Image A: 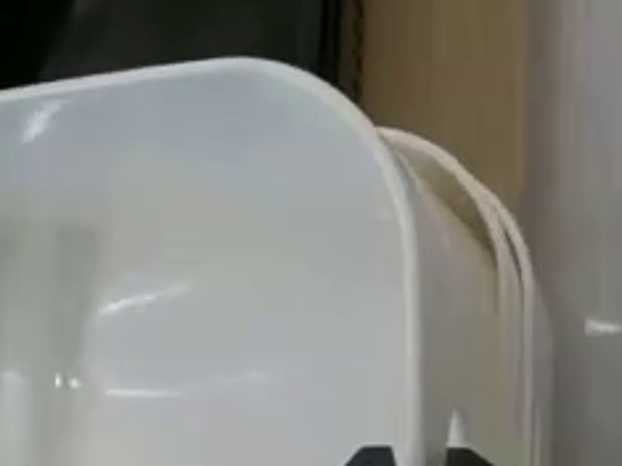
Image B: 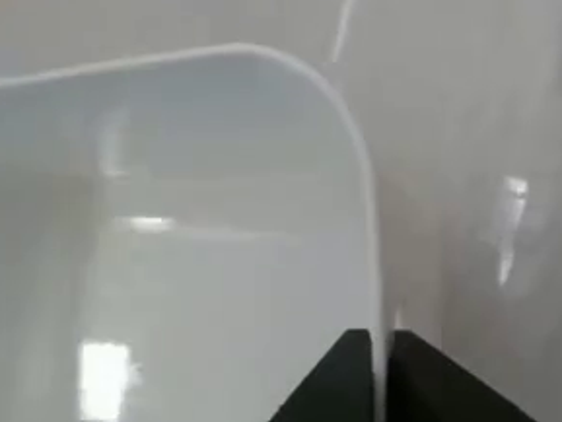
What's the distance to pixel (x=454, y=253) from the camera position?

Estimated at 0.236 meters.

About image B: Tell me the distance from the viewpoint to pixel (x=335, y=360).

Around 0.090 meters.

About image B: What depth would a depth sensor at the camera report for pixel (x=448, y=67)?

Pixel (x=448, y=67) sits about 0.242 meters away.

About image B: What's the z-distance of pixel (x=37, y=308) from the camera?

Roughly 0.223 meters from the viewpoint.

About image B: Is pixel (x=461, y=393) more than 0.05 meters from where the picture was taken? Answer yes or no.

yes

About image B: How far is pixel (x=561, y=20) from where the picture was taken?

I'd say 0.235 meters.

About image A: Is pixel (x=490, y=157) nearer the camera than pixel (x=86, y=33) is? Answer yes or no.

yes

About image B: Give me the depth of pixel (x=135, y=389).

It's 0.216 meters away.

